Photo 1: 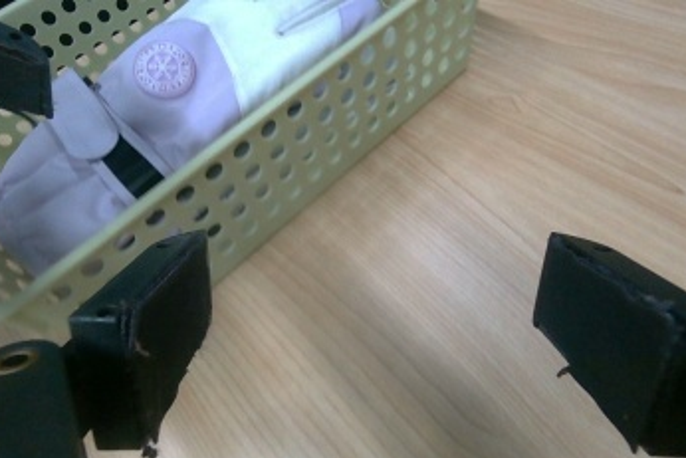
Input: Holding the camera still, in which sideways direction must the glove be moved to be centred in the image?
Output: right
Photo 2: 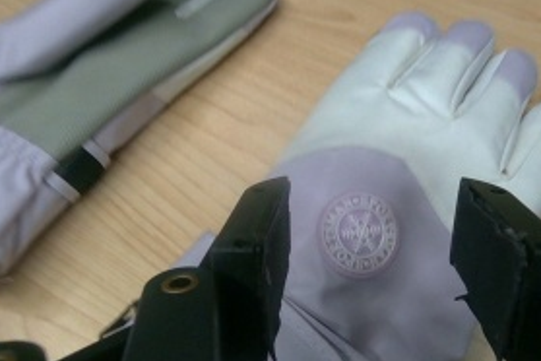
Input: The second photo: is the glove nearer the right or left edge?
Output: left
